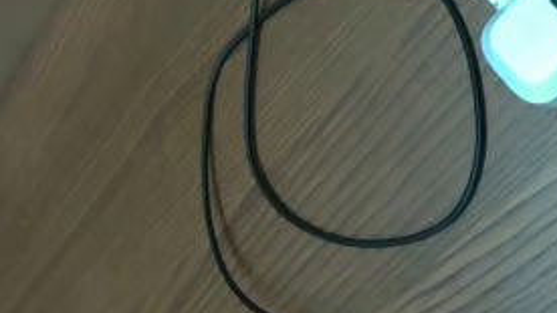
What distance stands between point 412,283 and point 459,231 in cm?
4.4

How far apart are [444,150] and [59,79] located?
365 mm

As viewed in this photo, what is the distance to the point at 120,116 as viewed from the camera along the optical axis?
1.785 ft

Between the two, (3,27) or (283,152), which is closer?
(283,152)

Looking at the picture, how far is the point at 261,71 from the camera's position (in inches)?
17.88

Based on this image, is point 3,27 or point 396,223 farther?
point 3,27

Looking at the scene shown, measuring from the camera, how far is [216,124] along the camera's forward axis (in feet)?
1.57

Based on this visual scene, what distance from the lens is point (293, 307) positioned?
43.0 cm

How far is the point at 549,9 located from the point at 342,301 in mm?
218

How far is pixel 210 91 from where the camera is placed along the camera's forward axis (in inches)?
18.91

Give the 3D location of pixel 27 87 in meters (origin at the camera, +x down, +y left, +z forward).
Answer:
(-0.059, 0.217, 0.625)

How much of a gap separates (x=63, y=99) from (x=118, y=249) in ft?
0.46

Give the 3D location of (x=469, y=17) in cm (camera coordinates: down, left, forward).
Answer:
(-7.8, -10.7, 36.0)

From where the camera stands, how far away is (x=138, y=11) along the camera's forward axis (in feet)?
1.75

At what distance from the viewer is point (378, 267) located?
39.1 centimetres

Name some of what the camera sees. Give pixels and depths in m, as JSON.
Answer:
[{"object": "white adapter", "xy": [547, 37], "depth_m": 0.274}]

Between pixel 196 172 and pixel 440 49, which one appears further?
pixel 196 172

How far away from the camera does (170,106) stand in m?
0.51
